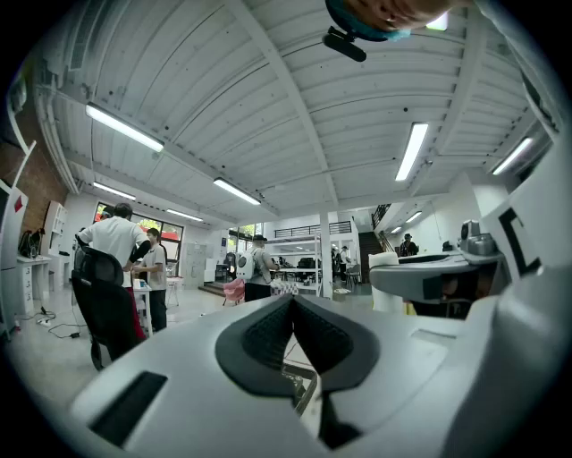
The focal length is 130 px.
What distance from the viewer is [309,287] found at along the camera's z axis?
9.802ft

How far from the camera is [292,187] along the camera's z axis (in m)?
3.025

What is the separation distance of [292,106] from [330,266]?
3.320 metres

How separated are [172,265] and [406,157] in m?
6.989

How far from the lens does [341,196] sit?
3425 millimetres

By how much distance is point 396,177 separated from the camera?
71.05 inches

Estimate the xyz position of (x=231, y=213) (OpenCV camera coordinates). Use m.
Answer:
(-2.019, -0.530, 4.502)

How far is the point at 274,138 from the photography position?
1.733 meters

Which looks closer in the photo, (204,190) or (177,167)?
(177,167)

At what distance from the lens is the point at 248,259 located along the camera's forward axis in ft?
6.424

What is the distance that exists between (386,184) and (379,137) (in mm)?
1573

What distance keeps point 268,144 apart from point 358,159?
1561 millimetres

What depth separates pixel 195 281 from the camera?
178.90 inches

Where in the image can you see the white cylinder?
[382, 261]

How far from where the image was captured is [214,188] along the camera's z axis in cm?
291.3

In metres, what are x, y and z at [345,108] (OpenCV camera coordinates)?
(0.681, -1.445, 1.241)

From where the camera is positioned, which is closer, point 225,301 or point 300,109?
point 300,109

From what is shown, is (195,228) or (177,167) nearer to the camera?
(177,167)
